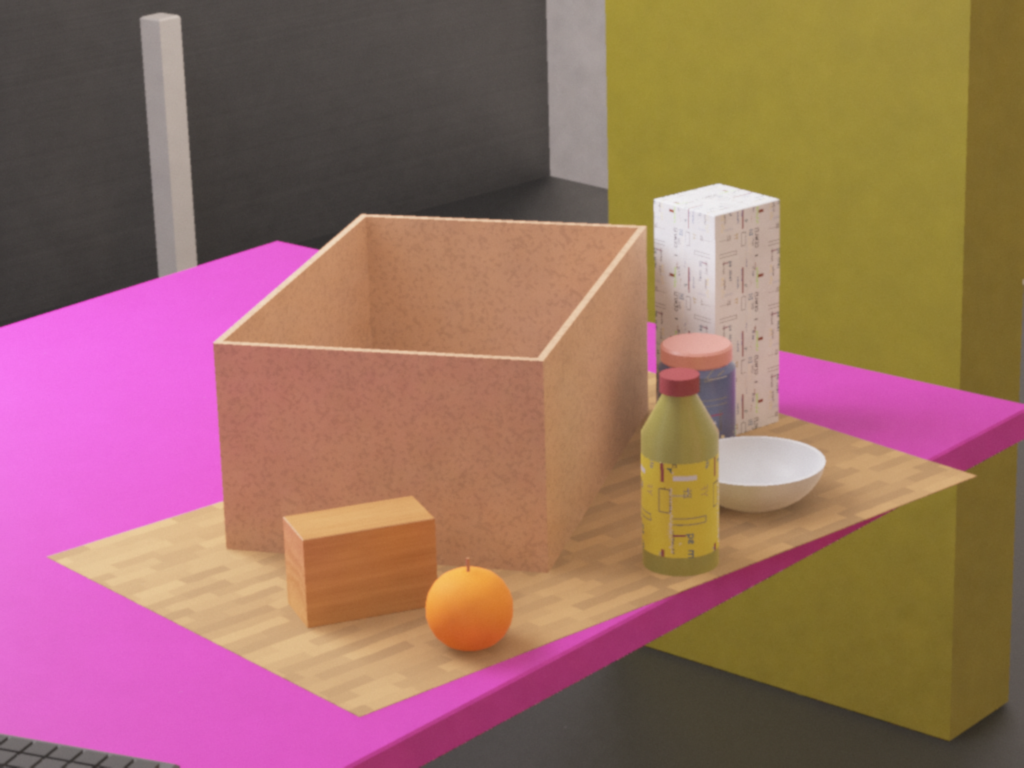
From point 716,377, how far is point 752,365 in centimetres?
11.2

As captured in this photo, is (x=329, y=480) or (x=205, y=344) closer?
(x=329, y=480)

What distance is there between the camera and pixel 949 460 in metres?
2.257

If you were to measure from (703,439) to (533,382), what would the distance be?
0.439 ft

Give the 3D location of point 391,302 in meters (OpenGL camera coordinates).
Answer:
(-0.109, 0.073, -2.390)

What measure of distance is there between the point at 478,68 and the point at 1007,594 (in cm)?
292.8

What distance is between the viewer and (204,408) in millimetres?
2407

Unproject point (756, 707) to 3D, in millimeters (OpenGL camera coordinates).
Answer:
(333, -441, -3618)

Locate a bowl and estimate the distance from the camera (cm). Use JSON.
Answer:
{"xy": [766, 472], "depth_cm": 218.1}

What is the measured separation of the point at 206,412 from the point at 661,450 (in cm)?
57.1

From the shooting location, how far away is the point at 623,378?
7.392ft

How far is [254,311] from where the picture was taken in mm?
2103

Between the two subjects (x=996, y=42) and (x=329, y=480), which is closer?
(x=329, y=480)

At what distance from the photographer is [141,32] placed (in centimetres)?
531.8

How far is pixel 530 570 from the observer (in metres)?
2.022

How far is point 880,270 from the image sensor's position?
337.2 centimetres

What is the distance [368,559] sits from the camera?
76.13 inches

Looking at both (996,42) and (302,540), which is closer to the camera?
(302,540)

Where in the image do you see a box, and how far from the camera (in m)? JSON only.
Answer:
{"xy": [723, 285], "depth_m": 2.245}
